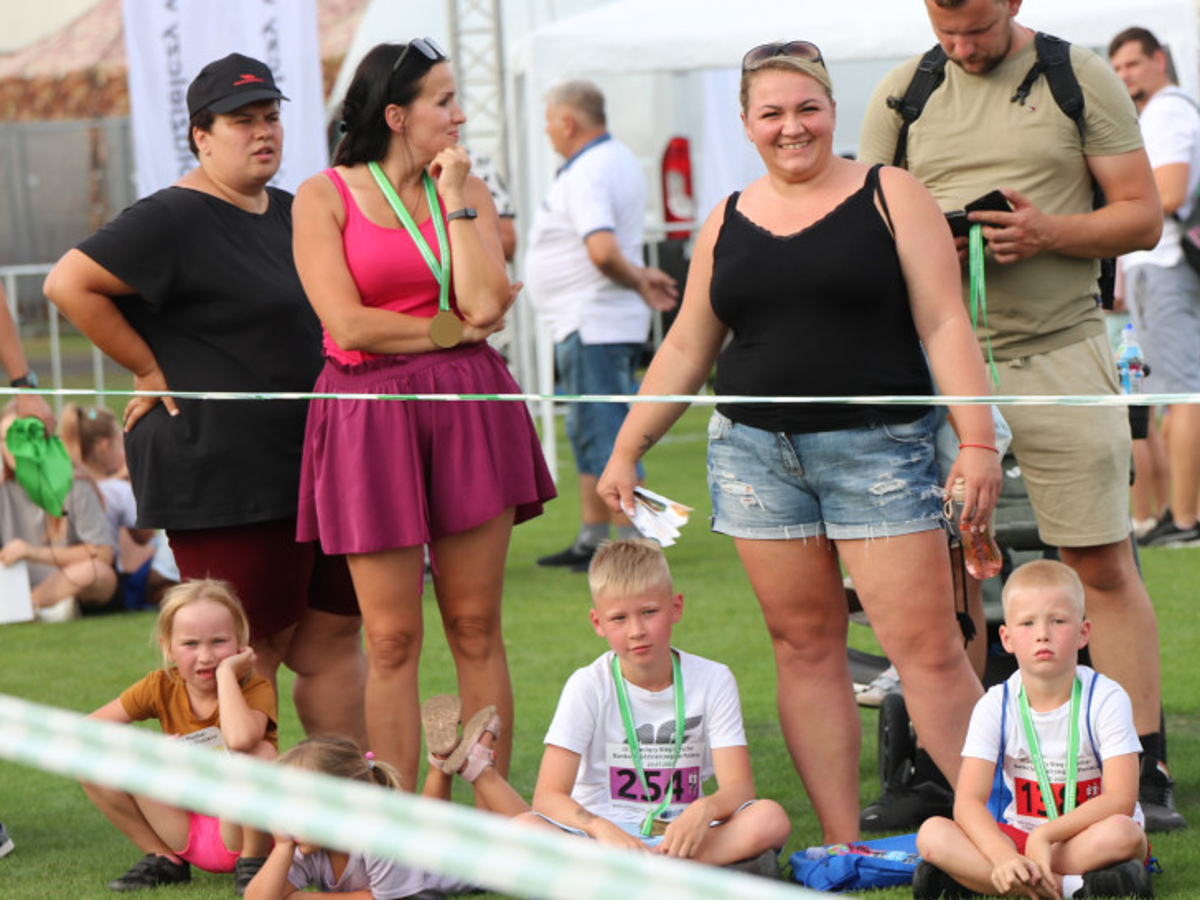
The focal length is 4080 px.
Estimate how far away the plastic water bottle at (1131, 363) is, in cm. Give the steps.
Opposite edges: (1124, 326), (1138, 393)
Actual size ≈ 19.7 cm
Size in the image = √((1138 - 1124)² + (393 - 326)²) = 68 px
Depth = focal length · actual size / size in the image = 4080 · 19.7 / 68 = 1182.0 cm
